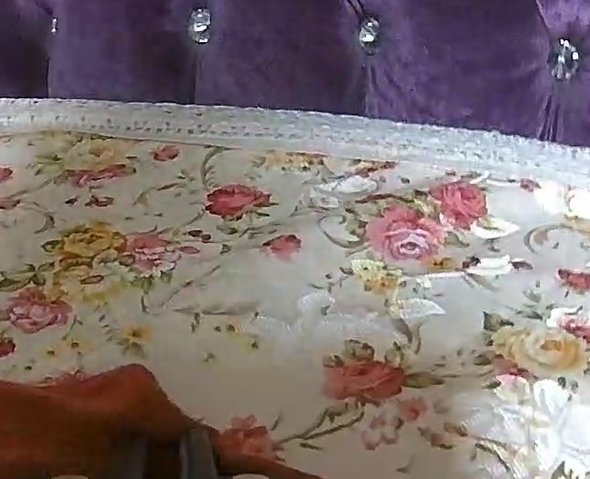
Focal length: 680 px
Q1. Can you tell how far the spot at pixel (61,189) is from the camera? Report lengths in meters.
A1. Approximately 0.288 m.

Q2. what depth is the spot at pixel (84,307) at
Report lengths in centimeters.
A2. Roughly 21.2 cm from the viewpoint.

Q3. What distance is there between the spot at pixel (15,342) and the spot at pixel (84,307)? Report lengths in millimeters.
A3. My estimate is 26 mm.

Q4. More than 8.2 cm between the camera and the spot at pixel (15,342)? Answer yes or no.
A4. yes

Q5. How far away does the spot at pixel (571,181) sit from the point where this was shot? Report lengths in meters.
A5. About 0.287 m from the camera.

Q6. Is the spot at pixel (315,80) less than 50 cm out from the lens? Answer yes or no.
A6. yes

